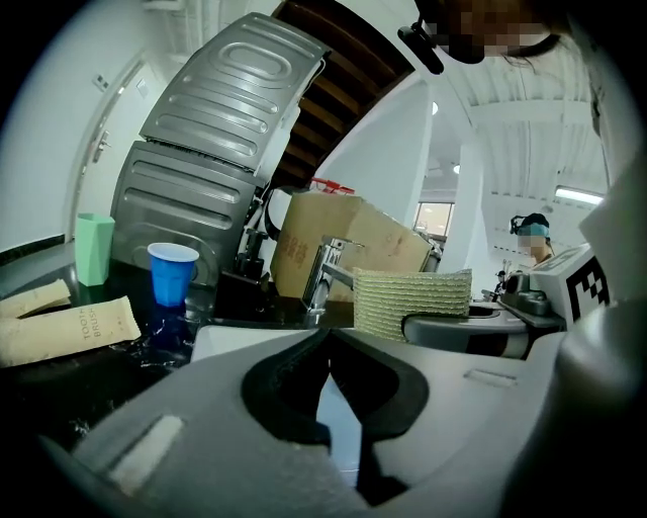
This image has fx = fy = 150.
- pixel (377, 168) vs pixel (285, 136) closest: Pixel (285, 136).
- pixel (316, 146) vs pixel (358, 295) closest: Pixel (358, 295).
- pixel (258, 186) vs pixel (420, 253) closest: Pixel (258, 186).
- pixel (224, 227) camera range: 0.456 metres.
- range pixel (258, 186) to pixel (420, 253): 0.696 metres.
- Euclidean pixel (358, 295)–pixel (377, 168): 1.286 metres.
